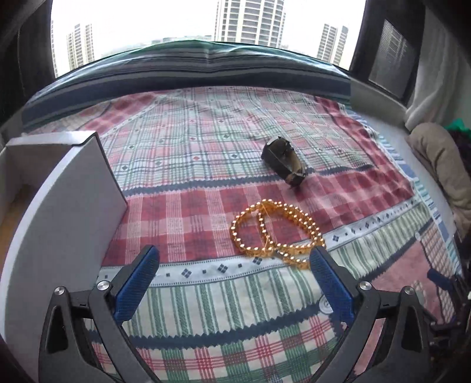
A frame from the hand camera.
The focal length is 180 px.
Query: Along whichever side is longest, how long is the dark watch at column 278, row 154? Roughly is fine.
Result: 0.07 metres
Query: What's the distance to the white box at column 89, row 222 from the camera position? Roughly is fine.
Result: 0.12 metres
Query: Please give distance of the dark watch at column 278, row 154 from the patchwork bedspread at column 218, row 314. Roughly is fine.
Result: 0.20 metres
